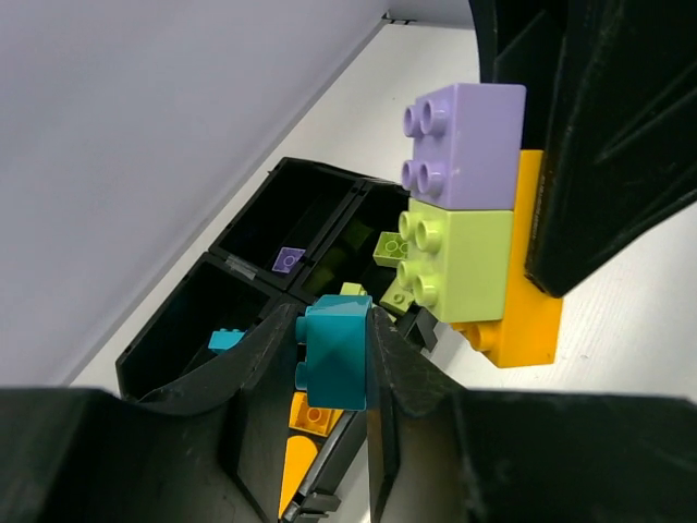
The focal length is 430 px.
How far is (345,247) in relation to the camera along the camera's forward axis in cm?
42.2

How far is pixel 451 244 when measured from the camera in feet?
0.364

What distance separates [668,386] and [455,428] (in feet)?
1.234

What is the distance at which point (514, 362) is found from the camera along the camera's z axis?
0.404ft

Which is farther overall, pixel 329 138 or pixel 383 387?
pixel 329 138

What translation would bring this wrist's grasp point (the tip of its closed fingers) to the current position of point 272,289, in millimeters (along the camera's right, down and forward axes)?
(-61, 3, 245)

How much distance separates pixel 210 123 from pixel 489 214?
0.552m

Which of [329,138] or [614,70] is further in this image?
[329,138]

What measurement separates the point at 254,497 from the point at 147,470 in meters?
0.043

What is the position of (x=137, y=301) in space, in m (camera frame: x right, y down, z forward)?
(-0.284, 0.046, 0.581)

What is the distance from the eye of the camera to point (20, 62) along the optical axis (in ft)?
1.325

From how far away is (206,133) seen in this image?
1.912ft

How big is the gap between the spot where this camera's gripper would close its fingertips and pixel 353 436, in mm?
218

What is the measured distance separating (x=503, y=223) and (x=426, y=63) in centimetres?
59.1

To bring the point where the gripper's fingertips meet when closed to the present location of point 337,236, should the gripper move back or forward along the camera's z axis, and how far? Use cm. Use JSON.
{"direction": "forward", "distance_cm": 25.4}

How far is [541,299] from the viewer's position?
11.8 centimetres

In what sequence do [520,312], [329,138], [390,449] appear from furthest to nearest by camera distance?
[329,138]
[520,312]
[390,449]

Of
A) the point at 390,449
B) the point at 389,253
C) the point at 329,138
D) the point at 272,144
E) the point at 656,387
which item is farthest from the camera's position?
the point at 272,144

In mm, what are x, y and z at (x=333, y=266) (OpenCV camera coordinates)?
(-10, -1, 415)

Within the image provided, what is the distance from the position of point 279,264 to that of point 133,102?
0.258 metres

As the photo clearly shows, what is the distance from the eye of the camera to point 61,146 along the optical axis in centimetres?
45.7

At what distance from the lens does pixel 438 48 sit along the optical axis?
631 mm

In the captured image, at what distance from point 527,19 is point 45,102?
0.481 m

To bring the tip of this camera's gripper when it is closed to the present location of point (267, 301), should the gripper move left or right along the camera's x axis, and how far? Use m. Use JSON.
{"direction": "left", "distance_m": 0.066}

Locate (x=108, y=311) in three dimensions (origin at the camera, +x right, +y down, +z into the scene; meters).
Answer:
(-0.319, 0.058, 0.570)

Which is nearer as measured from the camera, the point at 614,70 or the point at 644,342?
the point at 614,70

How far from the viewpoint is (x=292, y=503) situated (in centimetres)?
29.2
